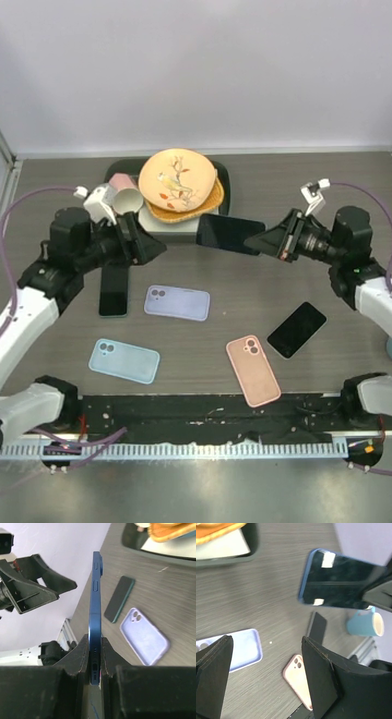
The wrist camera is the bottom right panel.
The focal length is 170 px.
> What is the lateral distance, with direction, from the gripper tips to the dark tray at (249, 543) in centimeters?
3.9 left
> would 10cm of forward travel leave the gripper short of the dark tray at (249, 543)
Yes
